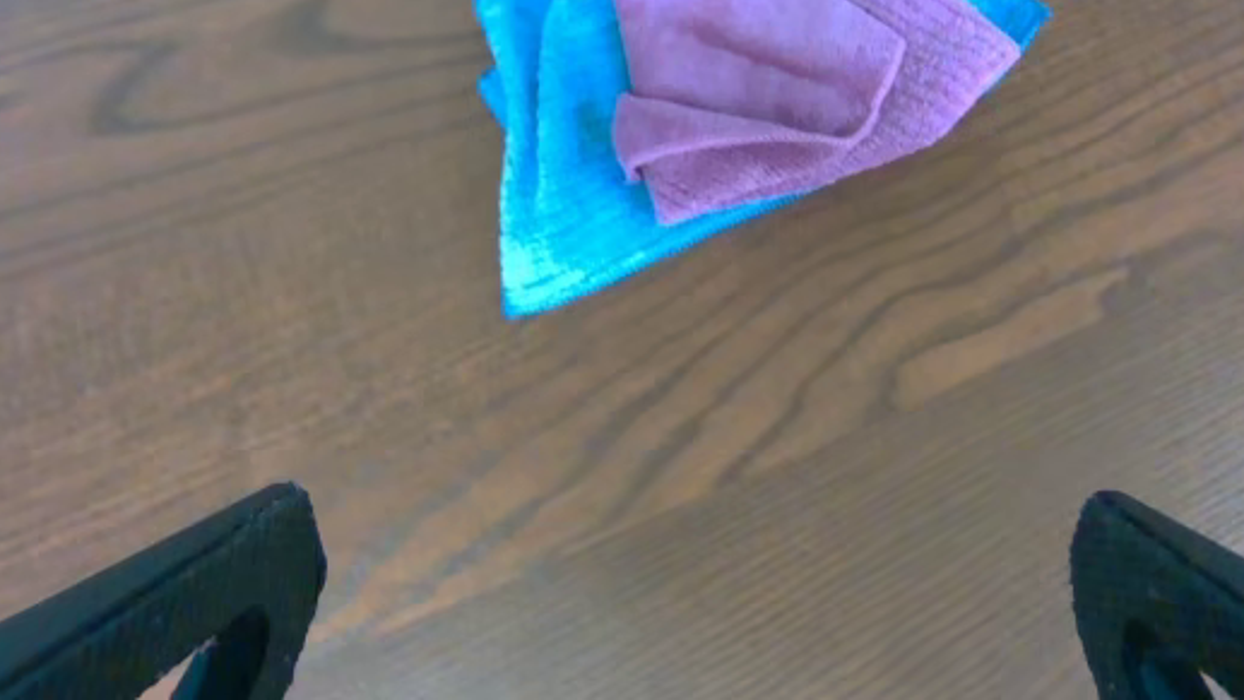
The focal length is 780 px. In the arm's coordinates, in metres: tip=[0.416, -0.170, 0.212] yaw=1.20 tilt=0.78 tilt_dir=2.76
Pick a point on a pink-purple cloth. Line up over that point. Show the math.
Pink-purple cloth: at (814, 54)
Where the gripper would land: (680, 552)
Error right in the image ≈ 0.053 m
Error up in the image ≈ 0.191 m
Image right, in the arm's axes = (cos(yaw), sin(yaw)) = (cos(1.20), sin(1.20)) = (0.362, 0.932)
Image up, in the arm's axes = (-sin(yaw), cos(yaw)) = (-0.932, 0.362)
Move = error right × image right + error up × image up = 0.053 × (0.362, 0.932) + 0.191 × (-0.932, 0.362) = (-0.159, 0.119) m
Goal = tip + move = (0.416, -0.170) + (-0.159, 0.119) = (0.257, -0.051) m
Distance to move = √((-0.159)² + 0.119²) = 0.199 m
Lined up before the move (within 0.02 m)? 0.199 ≥ 0.02, so no
